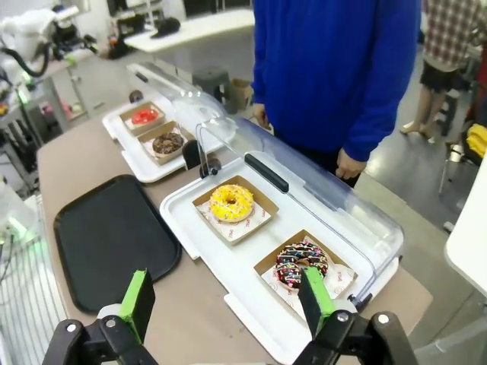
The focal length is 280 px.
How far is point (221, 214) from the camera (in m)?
0.567
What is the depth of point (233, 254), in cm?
53.0
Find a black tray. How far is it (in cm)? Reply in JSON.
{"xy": [112, 233], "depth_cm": 58.7}
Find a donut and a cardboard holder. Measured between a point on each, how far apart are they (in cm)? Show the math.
Donut: pixel (232, 201), depth ~ 59.3 cm
Cardboard holder: pixel (261, 199), depth ~ 60.0 cm
Offset across the image ~ 6.3 cm
Depth offset = 60.0 - 59.3 = 0.7 cm
Distance = sqrt(offset across the image**2 + depth offset**2) = sqrt(6.3**2 + 0.7**2) = 6.3 cm
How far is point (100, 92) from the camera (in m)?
2.703
